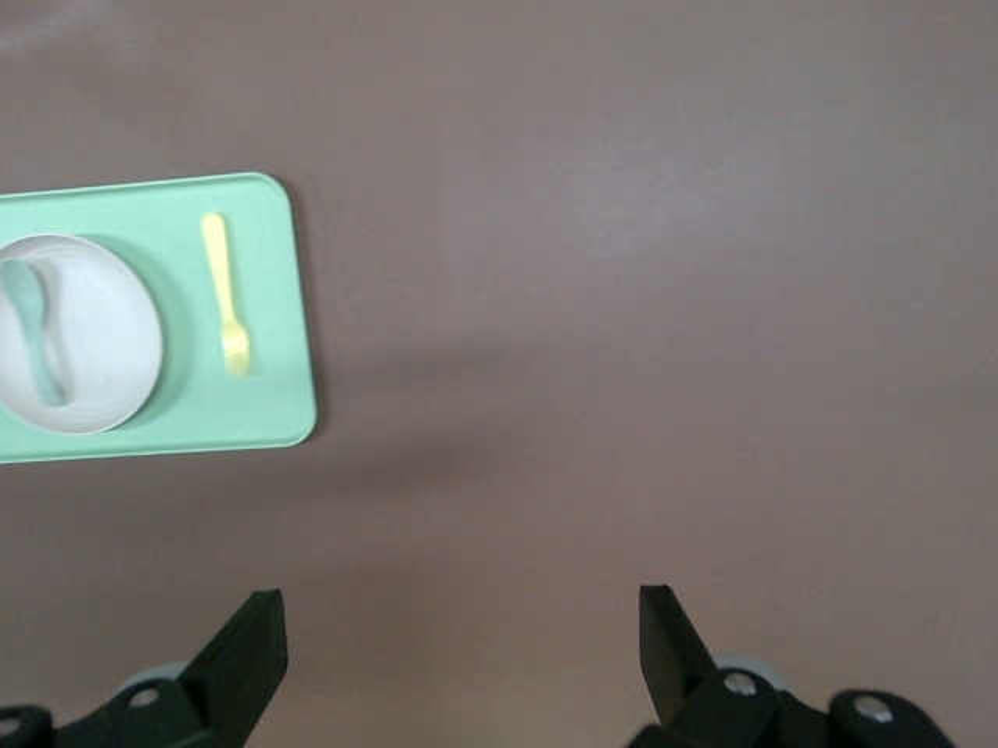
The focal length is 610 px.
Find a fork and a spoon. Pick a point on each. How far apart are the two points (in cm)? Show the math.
Fork: at (212, 225), depth ~ 57.6 cm
Spoon: at (25, 292), depth ~ 58.3 cm
Gap in the image plane ~ 19.7 cm
Depth gap = 58.3 - 57.6 = 0.7 cm
Straight-line distance = sqrt(gap in the image plane**2 + depth gap**2) = sqrt(19.7**2 + 0.7**2) = 19.7 cm
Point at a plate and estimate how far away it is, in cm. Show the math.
Position in the image: (105, 335)
Edges: (81, 237), (81, 433)
Apparent size = 433 - 237 = 196 px
True size ~ 19.7 cm
Depth = focal length * true size / apparent size = 610 * 19.7 / 196 = 61.3 cm
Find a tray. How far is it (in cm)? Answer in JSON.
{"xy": [198, 409], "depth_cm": 61.1}
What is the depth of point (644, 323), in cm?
57.3
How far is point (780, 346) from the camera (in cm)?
56.9
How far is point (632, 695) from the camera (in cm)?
64.4
